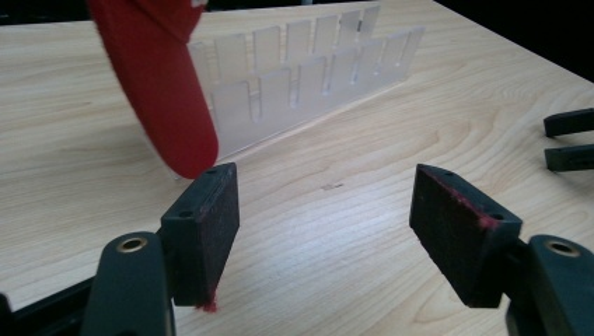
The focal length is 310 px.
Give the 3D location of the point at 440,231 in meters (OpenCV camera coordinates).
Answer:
(0.042, 0.018, 0.088)

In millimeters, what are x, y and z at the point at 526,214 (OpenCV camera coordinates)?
(218, 44, 288)

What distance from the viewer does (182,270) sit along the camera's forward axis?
72 mm

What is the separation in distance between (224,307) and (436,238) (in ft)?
0.534

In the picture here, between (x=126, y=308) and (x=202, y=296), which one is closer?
(x=126, y=308)

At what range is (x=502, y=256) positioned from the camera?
0.070 metres

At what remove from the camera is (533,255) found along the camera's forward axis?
0.206ft

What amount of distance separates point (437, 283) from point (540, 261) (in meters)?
0.192

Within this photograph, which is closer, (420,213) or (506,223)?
(506,223)

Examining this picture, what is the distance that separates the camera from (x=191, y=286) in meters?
0.074

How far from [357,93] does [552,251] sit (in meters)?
0.328

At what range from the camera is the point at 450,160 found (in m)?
0.330

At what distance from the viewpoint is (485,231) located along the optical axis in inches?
2.75

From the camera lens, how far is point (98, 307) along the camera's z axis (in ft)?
0.164

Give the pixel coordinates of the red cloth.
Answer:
(159,84)

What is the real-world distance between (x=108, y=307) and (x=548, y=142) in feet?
1.561

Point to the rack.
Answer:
(308, 77)

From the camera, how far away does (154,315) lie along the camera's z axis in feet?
0.158

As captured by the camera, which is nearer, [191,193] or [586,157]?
[191,193]
